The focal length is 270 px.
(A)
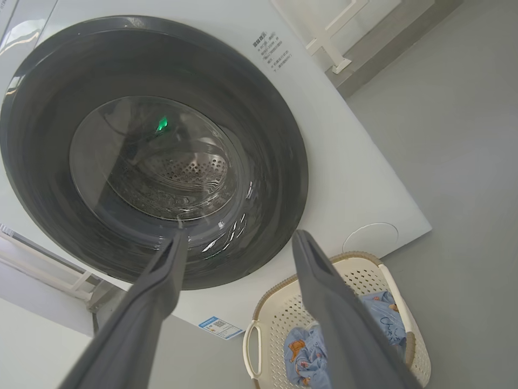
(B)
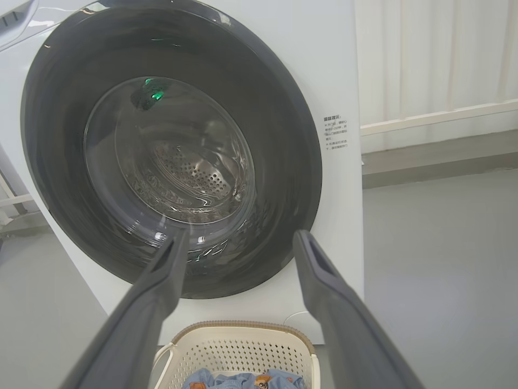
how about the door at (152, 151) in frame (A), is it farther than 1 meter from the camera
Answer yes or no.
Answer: No.
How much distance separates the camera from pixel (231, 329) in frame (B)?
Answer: Pixel (231, 329) in frame (B) sits about 0.537 meters away.
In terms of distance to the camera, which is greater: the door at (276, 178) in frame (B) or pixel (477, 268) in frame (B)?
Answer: Pixel (477, 268) in frame (B) is further.
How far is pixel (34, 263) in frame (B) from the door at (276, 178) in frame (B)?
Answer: approx 1.524 meters
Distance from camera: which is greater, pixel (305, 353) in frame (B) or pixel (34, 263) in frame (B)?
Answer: Pixel (34, 263) in frame (B) is farther.
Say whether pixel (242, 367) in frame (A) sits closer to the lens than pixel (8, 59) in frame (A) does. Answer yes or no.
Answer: No.
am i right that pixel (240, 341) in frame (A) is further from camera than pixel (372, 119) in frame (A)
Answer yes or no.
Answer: No.
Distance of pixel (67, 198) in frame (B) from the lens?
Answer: Pixel (67, 198) in frame (B) sits about 0.446 meters away.
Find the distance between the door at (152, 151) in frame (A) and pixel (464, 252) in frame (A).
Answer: The distance is about 0.597 meters.
